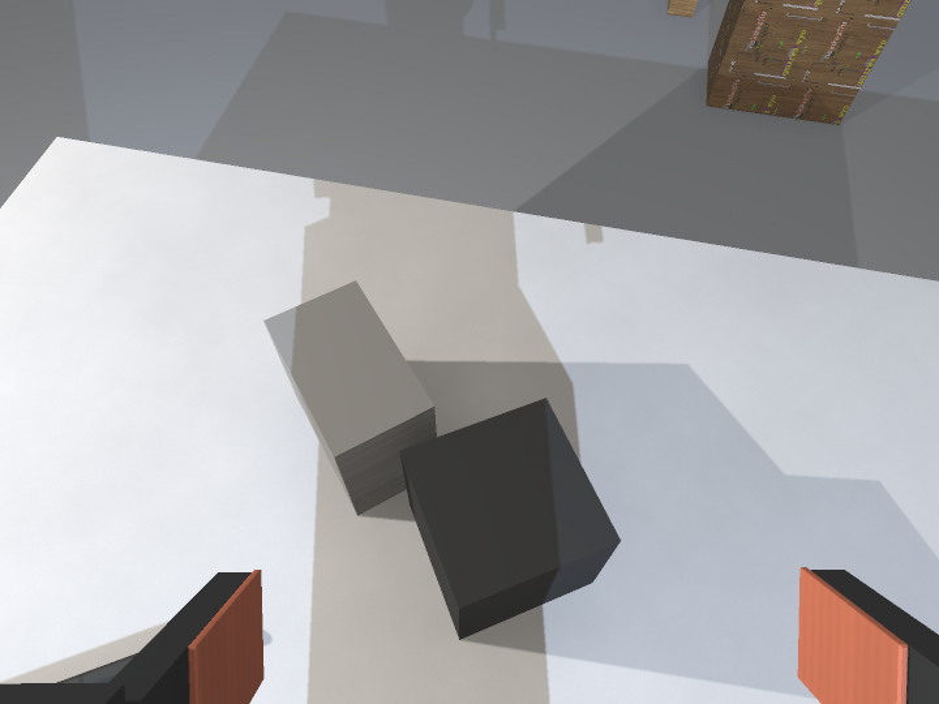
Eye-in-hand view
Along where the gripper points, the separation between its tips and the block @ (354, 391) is 11cm.
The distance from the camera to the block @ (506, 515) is 22cm.
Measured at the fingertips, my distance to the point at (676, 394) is 20cm.
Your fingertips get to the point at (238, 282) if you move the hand 13cm to the left, 7cm up and 22cm forward.
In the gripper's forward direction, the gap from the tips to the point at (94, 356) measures 19cm.
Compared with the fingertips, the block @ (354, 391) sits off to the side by 5cm to the left.
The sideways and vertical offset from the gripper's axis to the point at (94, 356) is 19cm to the left and 4cm up.
